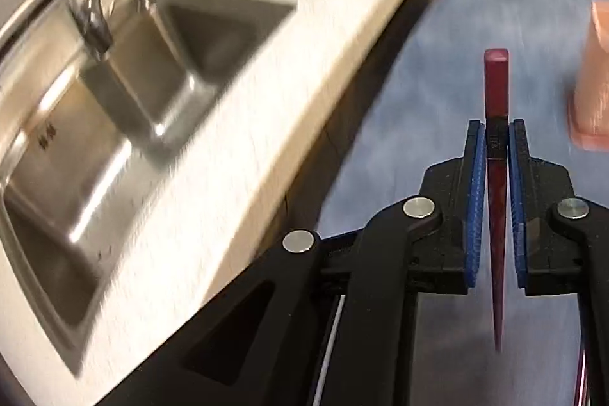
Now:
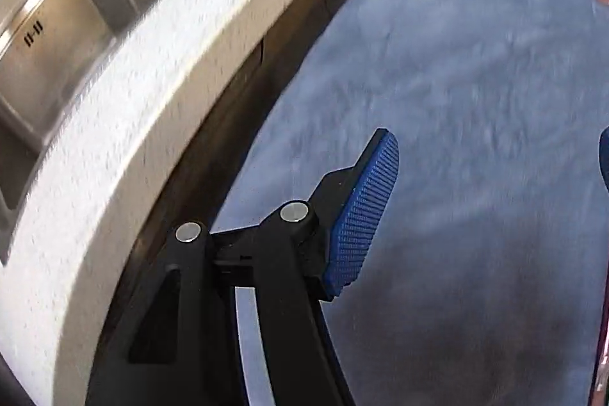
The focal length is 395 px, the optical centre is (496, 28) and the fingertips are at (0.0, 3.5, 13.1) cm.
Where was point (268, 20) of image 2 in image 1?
[288, 177]
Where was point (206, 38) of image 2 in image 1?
[240, 205]
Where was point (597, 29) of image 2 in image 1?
[572, 170]
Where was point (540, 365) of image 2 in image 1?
out of view
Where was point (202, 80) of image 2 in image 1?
[243, 242]
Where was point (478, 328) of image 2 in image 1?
out of view
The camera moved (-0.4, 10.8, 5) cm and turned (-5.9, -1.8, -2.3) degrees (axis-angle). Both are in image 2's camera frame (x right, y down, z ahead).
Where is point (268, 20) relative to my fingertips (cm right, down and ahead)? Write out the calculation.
In image 1: (288, 177)
Lens distortion: too large to triangulate
Depth by eye ≈ 29.6 cm
Right of the camera ≈ -19.4 cm
Down from the camera ≈ -0.7 cm
From the fingertips = (right, down, depth) - fingertips = (-19.4, -0.7, 29.6) - (0.0, 3.5, 13.1) = (-19.4, -4.2, 16.5) cm
Would closing now pinch that exact spot? no
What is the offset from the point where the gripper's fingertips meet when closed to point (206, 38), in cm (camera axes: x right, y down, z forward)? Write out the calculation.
In image 1: (240, 205)
Lens distortion: too large to triangulate
Depth by eye ≈ 23.5 cm
Right of the camera ≈ -21.5 cm
Down from the camera ≈ 0.7 cm
From the fingertips = (right, down, depth) - fingertips = (-21.5, 0.7, 23.5) - (0.0, 3.5, 13.1) = (-21.5, -2.8, 10.4) cm
Would closing now pinch that exact spot? no
